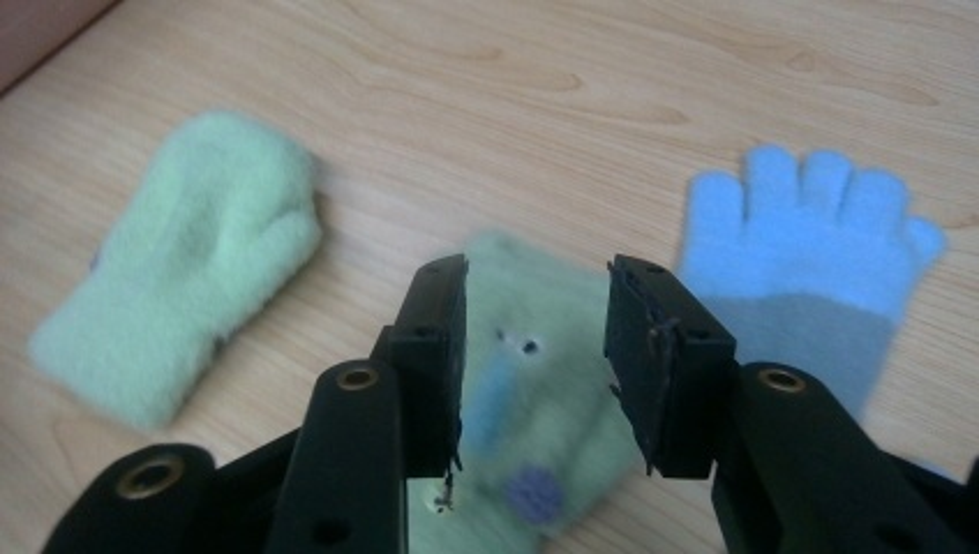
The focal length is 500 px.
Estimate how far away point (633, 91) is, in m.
0.229
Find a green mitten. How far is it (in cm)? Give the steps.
Pixel: (213, 238)
Edge pixels: (97, 406), (281, 134)
Apparent size = √((281 − 97)² + (406 − 134)²) = 328 px
Physical size ≈ 10.9 cm
Depth = focal length × physical size / apparent size = 500 × 10.9 / 328 = 16.6 cm
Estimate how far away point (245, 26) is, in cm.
25.6
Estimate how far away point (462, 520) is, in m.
0.153
